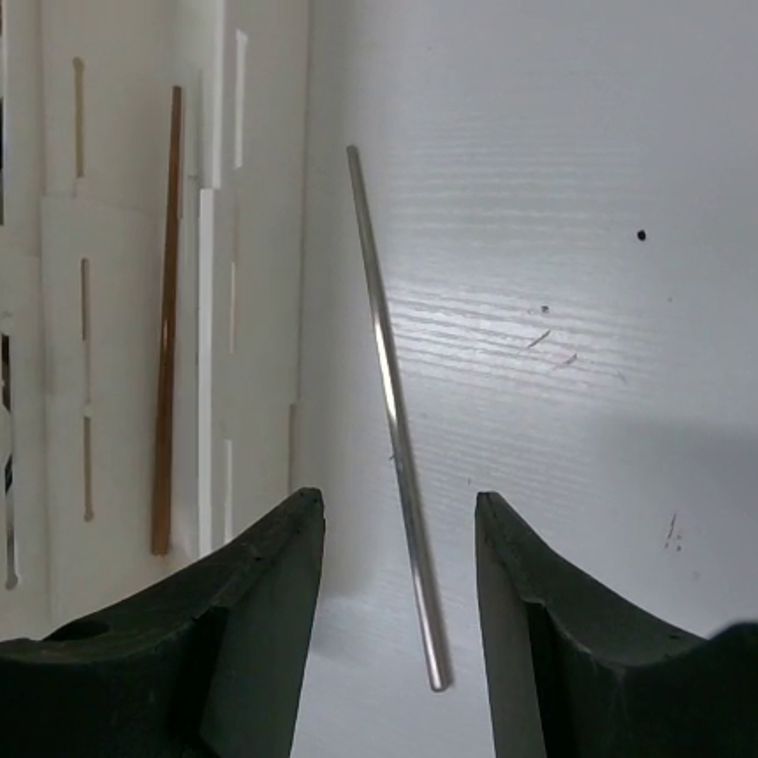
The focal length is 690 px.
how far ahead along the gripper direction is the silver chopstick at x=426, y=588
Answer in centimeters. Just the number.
5.4
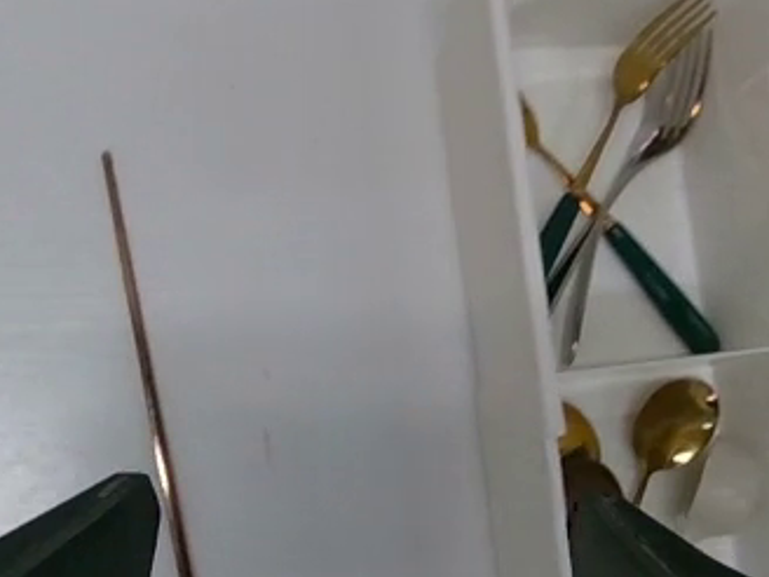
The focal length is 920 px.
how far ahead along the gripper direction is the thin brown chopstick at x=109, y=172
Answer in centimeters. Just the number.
24.1
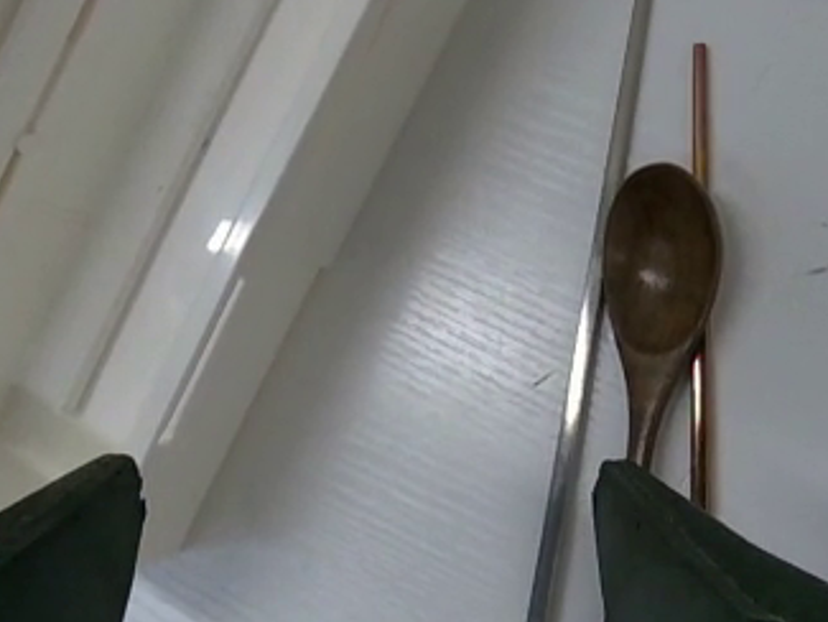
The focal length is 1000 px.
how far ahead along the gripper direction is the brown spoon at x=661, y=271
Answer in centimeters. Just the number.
9.9
